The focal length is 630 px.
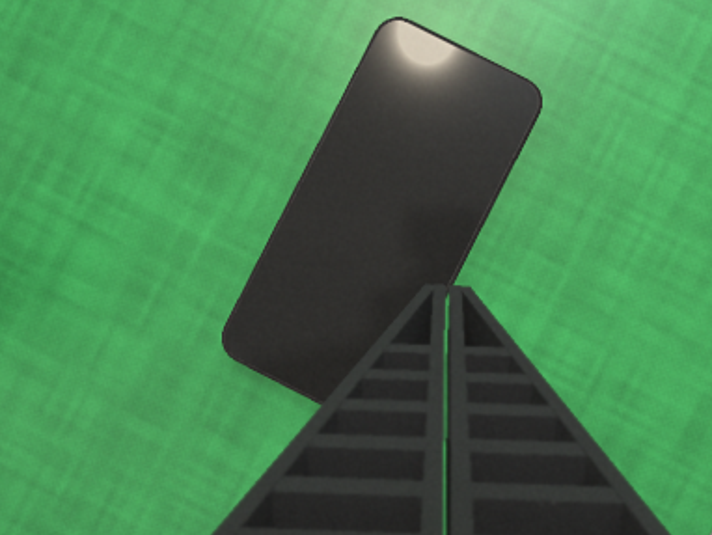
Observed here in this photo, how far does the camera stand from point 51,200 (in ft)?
0.862

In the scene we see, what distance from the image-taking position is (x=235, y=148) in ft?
0.825

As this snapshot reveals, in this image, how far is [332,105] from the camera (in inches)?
9.65

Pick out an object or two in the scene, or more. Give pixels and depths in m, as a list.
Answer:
- phone (381, 205): 0.236 m

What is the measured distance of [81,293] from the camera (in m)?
0.263

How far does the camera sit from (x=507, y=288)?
0.239 m

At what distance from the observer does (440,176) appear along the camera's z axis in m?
0.233

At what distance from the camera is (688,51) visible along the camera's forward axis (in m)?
0.224

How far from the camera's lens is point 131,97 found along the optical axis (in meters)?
0.256
